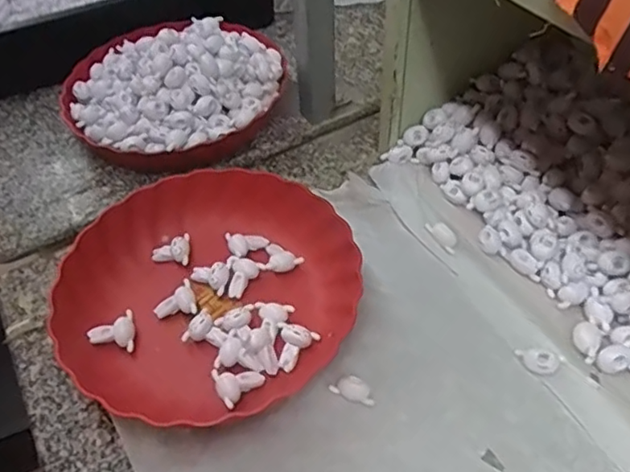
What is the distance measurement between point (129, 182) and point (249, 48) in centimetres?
20.6

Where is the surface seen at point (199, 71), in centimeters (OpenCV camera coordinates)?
(-11.7, -16.7, 58.7)

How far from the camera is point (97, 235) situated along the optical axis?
1.689 feet

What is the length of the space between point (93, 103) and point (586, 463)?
56.2 cm

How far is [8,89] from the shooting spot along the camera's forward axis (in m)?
0.754

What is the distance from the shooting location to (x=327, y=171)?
61.7cm

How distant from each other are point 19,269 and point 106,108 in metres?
0.193

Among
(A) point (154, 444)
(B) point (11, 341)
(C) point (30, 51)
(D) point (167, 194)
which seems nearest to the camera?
(A) point (154, 444)

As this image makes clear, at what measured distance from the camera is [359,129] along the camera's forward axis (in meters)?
0.656

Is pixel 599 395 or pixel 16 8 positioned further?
pixel 16 8

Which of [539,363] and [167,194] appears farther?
[167,194]

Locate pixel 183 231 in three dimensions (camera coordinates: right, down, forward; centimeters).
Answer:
(-12.4, -0.4, 54.7)

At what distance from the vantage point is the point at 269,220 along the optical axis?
1.770 feet

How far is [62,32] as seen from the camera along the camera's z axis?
0.723 metres

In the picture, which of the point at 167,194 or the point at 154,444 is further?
the point at 167,194

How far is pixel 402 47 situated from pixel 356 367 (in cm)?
27.0

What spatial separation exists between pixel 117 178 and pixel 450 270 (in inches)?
13.81

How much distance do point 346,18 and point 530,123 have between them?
1.159ft

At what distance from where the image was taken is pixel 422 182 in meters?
0.565

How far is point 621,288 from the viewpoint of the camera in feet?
1.522

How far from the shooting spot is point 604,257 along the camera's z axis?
467mm

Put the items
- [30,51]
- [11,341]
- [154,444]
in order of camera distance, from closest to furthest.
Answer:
[154,444] < [11,341] < [30,51]

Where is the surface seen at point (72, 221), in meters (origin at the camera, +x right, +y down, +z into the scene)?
(-0.243, -0.015, 0.571)
